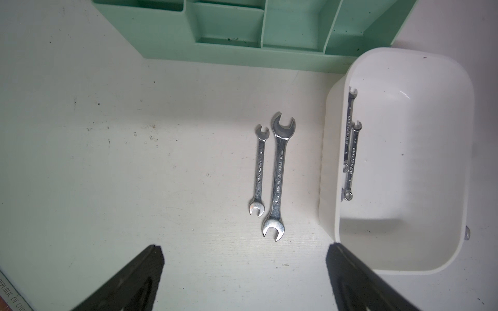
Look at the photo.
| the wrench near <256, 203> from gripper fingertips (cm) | 16.1 |
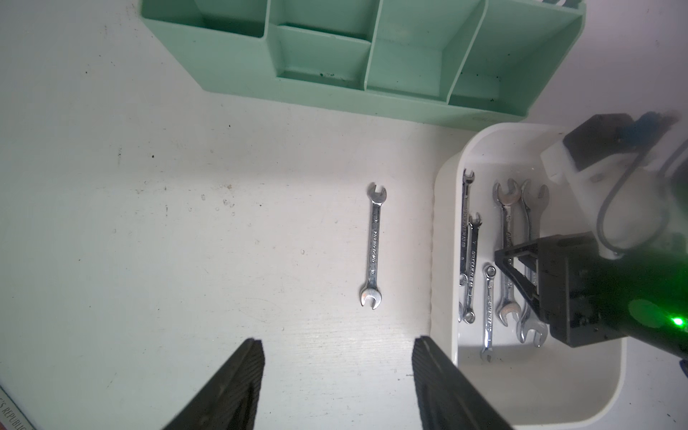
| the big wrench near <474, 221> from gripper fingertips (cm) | 23.2 |
